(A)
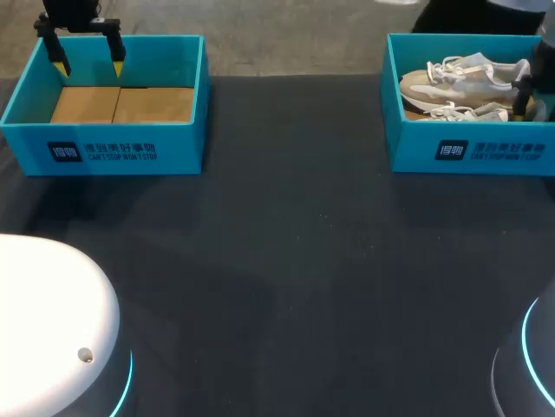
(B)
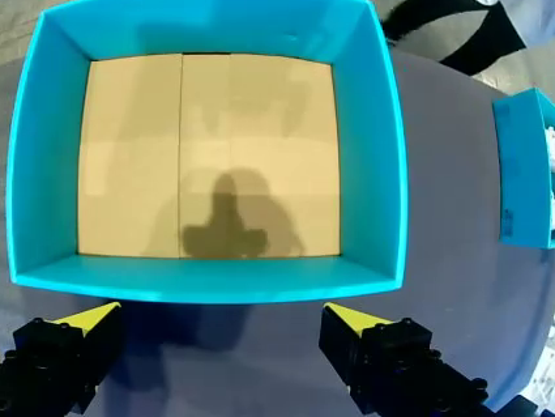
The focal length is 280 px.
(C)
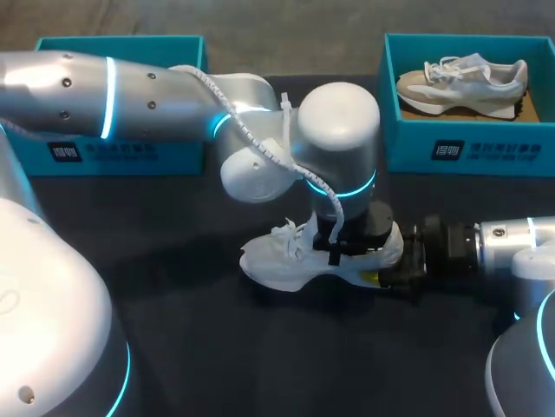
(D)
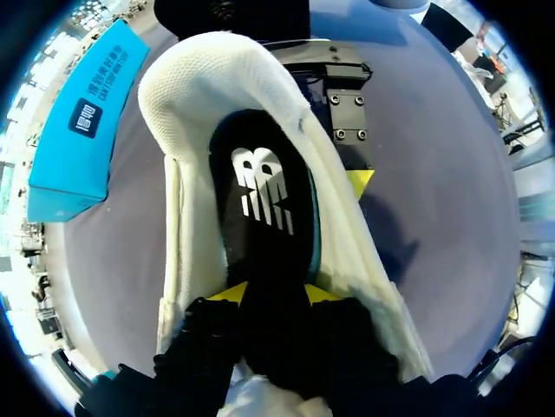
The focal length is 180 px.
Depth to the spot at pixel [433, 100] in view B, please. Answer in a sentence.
It's 409 millimetres away.
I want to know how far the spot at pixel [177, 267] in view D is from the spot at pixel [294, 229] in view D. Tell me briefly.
~66 millimetres
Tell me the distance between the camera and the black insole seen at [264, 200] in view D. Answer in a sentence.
Its depth is about 107 millimetres.
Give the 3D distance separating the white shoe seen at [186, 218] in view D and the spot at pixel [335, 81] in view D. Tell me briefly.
~99 millimetres
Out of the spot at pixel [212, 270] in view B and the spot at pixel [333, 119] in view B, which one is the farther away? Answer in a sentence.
My answer is the spot at pixel [333, 119] in view B.
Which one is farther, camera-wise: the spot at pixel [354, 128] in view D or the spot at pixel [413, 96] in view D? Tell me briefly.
The spot at pixel [413, 96] in view D.
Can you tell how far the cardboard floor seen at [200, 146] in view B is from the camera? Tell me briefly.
Roughly 331 millimetres from the viewpoint.
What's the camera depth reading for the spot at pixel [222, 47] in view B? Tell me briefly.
Maybe 320 millimetres.
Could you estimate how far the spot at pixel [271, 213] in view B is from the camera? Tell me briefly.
Approximately 349 millimetres.
